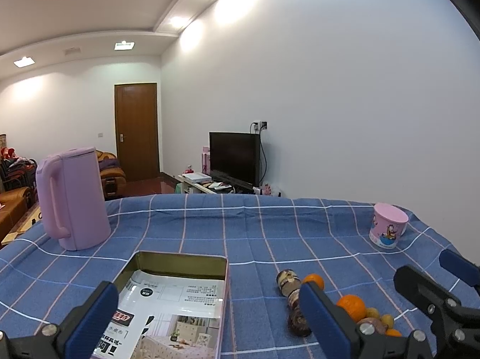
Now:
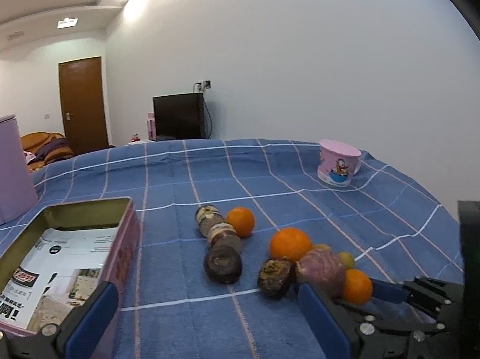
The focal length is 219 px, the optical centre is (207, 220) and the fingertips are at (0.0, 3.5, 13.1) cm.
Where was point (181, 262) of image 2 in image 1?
[267, 317]
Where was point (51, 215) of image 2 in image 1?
[141, 259]
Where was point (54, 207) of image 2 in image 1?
[147, 253]
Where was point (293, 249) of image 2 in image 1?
[352, 313]
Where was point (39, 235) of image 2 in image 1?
[130, 276]
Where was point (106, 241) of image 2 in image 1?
[198, 291]
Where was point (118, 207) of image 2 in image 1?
[212, 263]
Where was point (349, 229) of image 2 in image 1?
[392, 292]
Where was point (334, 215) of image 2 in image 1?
[382, 279]
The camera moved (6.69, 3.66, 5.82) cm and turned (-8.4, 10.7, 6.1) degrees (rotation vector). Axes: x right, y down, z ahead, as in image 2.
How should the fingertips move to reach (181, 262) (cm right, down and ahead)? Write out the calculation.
In image 1: (267, 317)
Lens distortion: too large to triangulate
Estimated depth ≈ 23.0 cm
Right of the camera = (x - centre x) · depth / focal length = (181 - 207) · 23.0 / 219 = -2.7 cm
Down from the camera = (y - centre y) · depth / focal length = (262 - 220) · 23.0 / 219 = 4.4 cm
Offset = (right, down, depth) - fingertips = (-2.7, 4.4, 23.0) - (0.0, 3.5, 13.1) = (-2.7, 0.9, 9.9) cm
Is that point where the fingertips would close? no
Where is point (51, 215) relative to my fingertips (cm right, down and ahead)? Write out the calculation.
In image 1: (141, 259)
Lens distortion: too large to triangulate
Estimated depth ≈ 26.3 cm
Right of the camera ≈ -23.1 cm
Down from the camera ≈ -0.8 cm
Offset = (right, down, depth) - fingertips = (-23.1, -0.8, 26.3) - (0.0, 3.5, 13.1) = (-23.1, -4.3, 13.2) cm
Is that point where the fingertips would close? no
